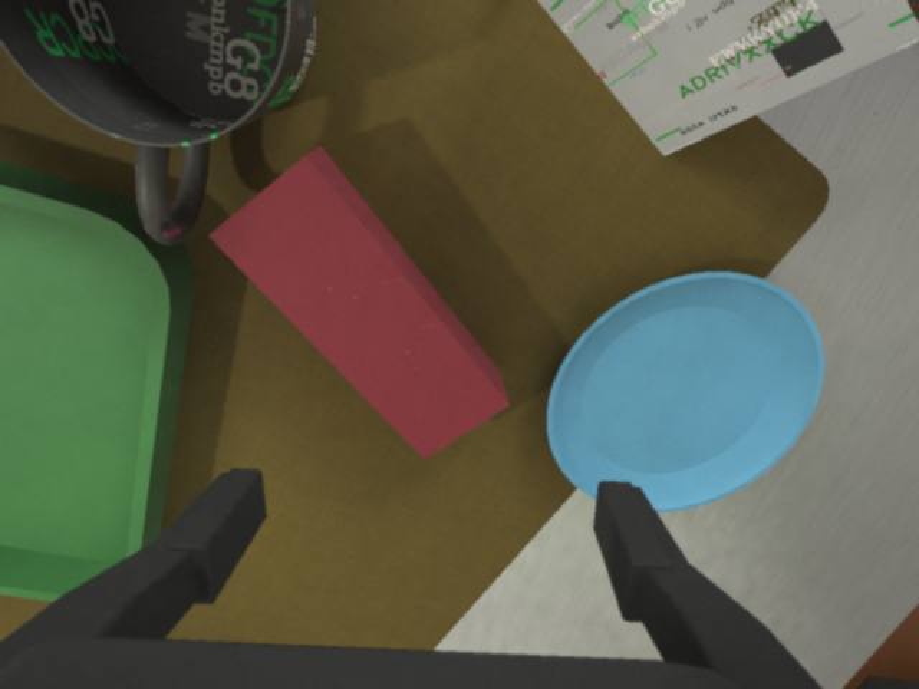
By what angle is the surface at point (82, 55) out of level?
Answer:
approximately 87 deg
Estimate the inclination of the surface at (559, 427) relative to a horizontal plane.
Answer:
approximately 33 deg
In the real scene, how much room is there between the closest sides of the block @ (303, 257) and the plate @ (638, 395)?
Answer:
approximately 2.7 cm
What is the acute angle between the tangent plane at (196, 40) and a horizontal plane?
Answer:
approximately 0 deg
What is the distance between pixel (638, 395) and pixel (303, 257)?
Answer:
approximately 19.6 cm
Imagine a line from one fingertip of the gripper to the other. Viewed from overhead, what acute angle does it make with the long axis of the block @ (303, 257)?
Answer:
approximately 54 deg
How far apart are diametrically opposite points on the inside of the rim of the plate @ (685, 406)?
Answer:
approximately 14.9 cm
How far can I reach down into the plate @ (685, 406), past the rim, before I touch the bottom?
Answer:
approximately 1.0 cm
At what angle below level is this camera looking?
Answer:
approximately 64 deg
